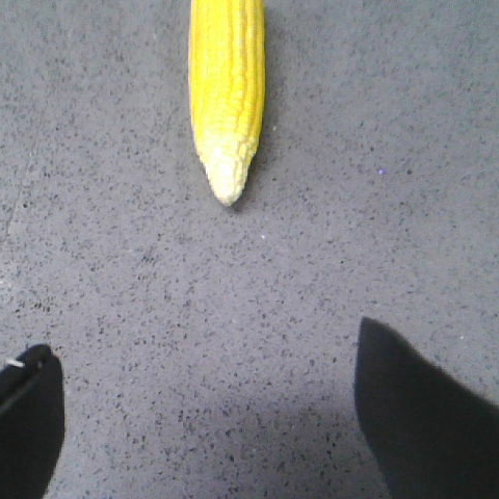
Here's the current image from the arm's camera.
1. From the tips of the fingers, how far is it to the corn at (228, 72)? In m, please.
0.225 m
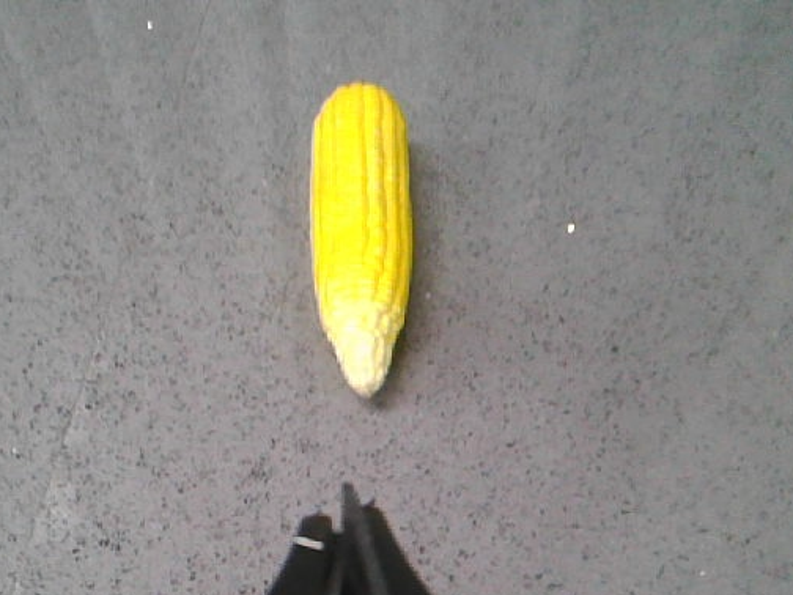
2. From the tips of the fingers, how far is it to the corn at (362, 232)? In m, please.
0.241 m
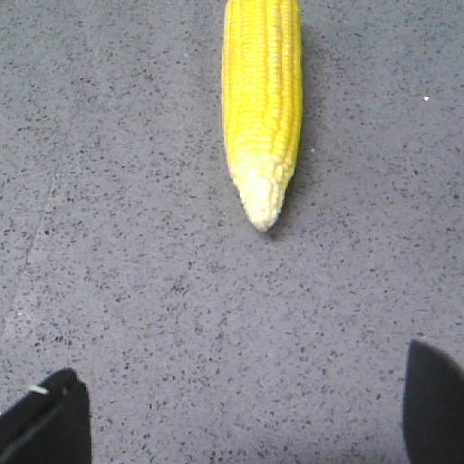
3. From the tips of the fingers, how far is it to the corn at (261, 73)? In m, please.
0.238 m
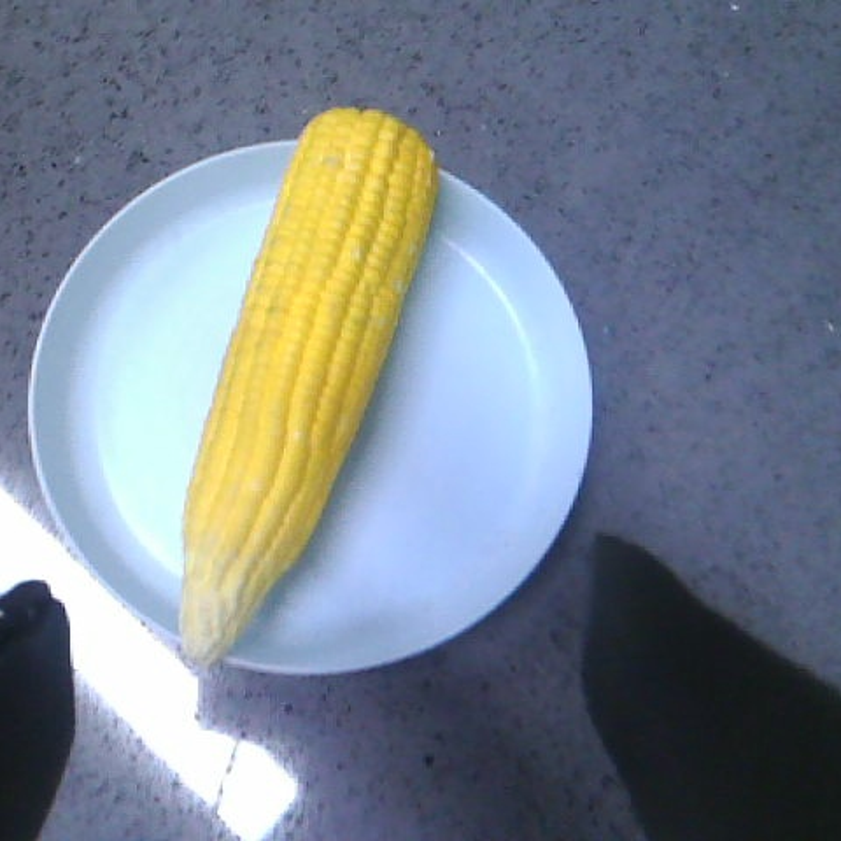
4. From the tips of the fingers, how far is it to the corn at (351, 218)? In m, please.
0.173 m
